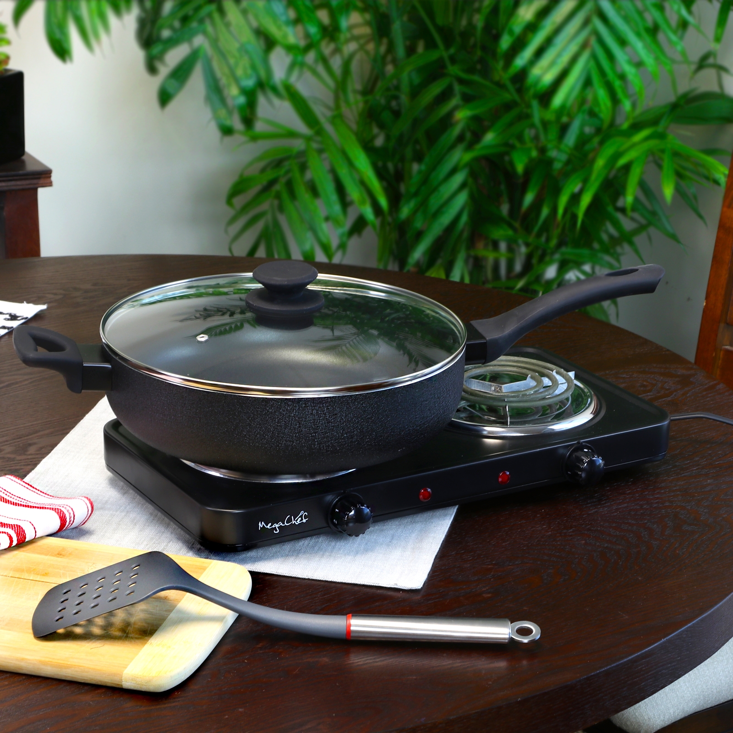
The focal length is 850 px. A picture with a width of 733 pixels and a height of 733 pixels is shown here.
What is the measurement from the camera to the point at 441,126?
2.56 m

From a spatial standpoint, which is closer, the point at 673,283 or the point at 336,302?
the point at 336,302

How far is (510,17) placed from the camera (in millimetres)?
2188

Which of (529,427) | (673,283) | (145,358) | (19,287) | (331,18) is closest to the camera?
(145,358)

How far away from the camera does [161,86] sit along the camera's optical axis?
2.20 metres

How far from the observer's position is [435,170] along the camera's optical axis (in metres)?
2.31

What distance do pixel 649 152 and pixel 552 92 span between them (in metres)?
0.46

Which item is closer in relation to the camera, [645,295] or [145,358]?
[145,358]

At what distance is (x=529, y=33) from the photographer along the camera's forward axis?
2.36m

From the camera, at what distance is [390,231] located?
260cm

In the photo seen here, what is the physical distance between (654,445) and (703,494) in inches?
2.4

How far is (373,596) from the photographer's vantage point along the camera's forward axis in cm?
62

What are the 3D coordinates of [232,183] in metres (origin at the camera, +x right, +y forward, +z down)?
(-0.47, 2.97, -0.64)

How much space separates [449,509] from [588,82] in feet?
6.57

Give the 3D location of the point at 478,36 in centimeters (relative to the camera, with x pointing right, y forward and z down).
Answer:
(30, 231, -89)

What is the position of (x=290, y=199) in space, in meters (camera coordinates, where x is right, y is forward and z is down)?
(-0.22, 2.41, -0.47)

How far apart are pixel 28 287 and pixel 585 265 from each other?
6.84ft

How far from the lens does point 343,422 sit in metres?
0.61

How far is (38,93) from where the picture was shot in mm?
2633

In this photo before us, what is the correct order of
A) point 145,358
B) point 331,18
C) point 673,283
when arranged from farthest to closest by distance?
point 673,283 → point 331,18 → point 145,358

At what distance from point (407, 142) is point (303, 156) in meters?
0.35

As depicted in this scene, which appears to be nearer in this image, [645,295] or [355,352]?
[355,352]

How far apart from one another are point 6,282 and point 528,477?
37.5 inches
